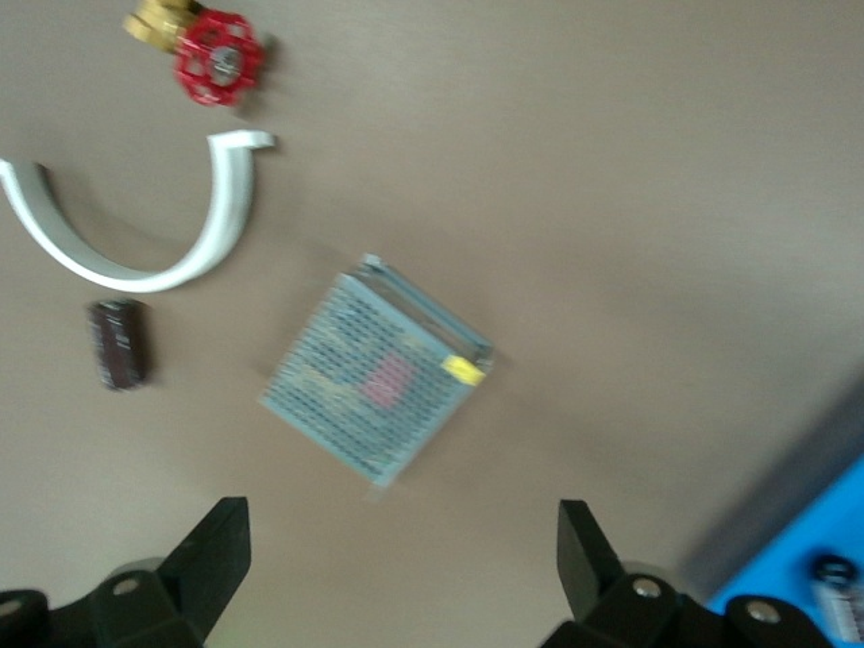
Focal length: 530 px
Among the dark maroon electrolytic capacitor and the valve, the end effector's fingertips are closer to the valve.
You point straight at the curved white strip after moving 190 millimetres to the left and 78 millimetres up.
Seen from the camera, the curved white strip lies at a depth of 351 millimetres.
